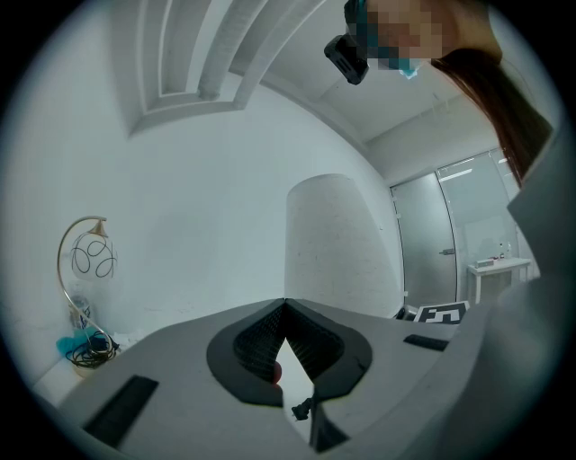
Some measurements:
[request] Say the depth of pixel (204,190). Tell me briefly.
[reply] I'd estimate 50.9 cm.
[request] Which is closer to where the photo was taken from, pixel (287,103) or pixel (171,237)? Tell me briefly.
[reply] The closer one is pixel (171,237).
[request] What depth does the camera see pixel (192,280) at? Tell me briefly.
[reply] Pixel (192,280) sits about 42.6 cm away.
[request] So how far away from us is pixel (270,240) in this picture? Tell me briefly.
[reply] Roughly 63.7 cm from the viewpoint.
[request] Quick one: depth of pixel (274,180)? Tell me briefly.
[reply] That's 71.9 cm.
[request] From the camera's point of view, is pixel (348,127) more than 100 cm away?
[reply] yep
